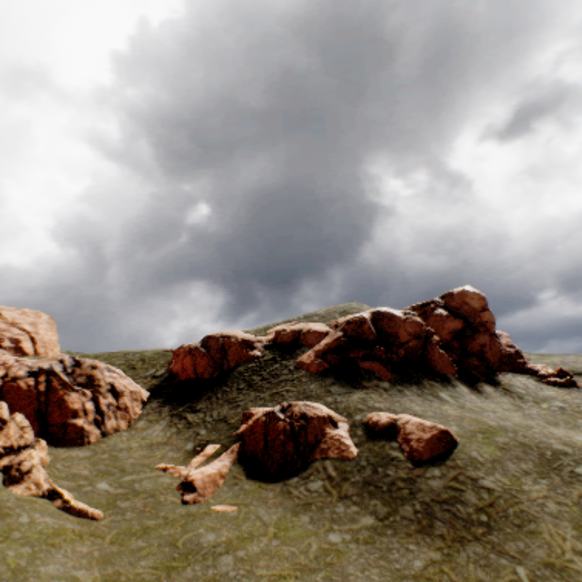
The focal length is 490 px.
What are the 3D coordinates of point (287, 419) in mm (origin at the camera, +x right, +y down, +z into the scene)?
(-185, 7630, 28351)

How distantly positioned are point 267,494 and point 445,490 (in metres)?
8.64

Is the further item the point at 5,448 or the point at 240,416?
the point at 240,416

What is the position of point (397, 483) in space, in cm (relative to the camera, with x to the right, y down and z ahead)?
(519, 955, 2359)

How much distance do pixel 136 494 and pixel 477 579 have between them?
1631 cm

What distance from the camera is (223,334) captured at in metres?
40.9

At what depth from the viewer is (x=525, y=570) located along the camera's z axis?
18220 millimetres

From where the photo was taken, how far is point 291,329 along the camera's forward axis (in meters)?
40.2

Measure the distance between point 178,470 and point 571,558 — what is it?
19.6 meters

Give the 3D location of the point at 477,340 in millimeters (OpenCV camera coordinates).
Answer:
(16379, 4601, 43271)

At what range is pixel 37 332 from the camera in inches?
2512

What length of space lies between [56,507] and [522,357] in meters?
39.7

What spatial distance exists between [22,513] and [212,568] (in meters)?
8.43

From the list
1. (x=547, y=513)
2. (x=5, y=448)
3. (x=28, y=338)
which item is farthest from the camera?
(x=28, y=338)

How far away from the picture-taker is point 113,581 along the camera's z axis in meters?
17.6

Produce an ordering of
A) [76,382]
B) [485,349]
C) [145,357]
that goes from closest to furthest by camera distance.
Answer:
[76,382] → [485,349] → [145,357]

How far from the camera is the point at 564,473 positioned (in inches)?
960

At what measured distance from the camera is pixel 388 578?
59.9ft

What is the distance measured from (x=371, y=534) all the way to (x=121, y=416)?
20614 millimetres

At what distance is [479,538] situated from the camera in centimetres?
2012

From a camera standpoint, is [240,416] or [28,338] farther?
[28,338]

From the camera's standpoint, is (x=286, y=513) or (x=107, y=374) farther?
(x=107, y=374)

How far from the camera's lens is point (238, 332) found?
4165 centimetres
